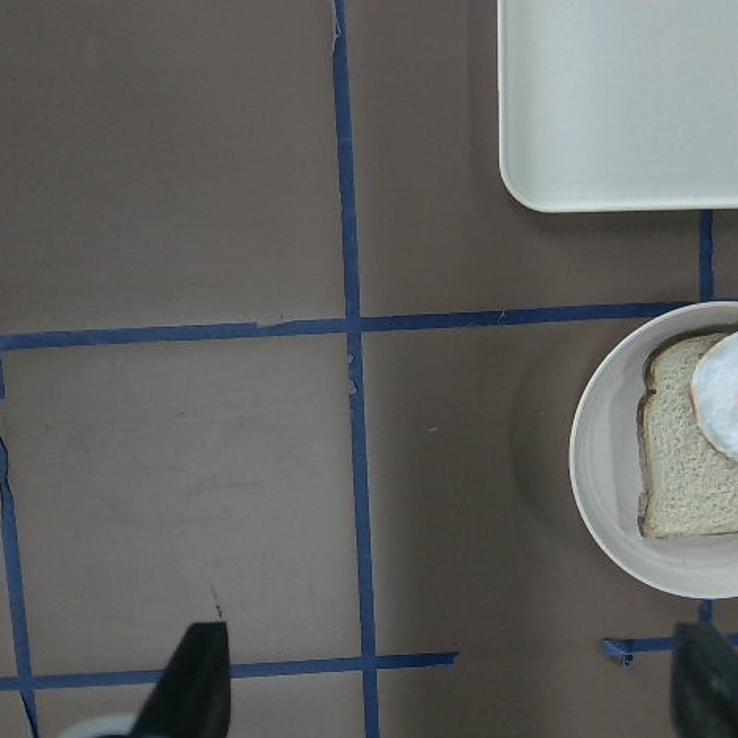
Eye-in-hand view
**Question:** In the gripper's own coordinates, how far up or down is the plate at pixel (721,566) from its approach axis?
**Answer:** 0.109 m down

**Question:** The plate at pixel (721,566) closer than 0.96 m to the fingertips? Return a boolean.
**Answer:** True

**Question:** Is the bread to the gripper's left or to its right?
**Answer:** right

